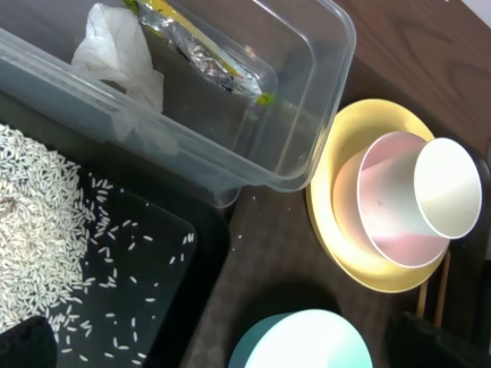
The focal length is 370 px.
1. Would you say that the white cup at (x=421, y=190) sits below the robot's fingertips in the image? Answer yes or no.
No.
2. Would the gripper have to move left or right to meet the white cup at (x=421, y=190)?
Right.
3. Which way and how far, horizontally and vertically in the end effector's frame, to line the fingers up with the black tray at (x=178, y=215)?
3.0 cm to the left / 6.1 cm down.
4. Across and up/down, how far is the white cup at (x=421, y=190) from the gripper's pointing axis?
16.1 cm to the right / 4.5 cm down.
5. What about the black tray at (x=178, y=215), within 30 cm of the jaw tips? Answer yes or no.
Yes.
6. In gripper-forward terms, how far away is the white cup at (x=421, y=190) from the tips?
19.5 cm.
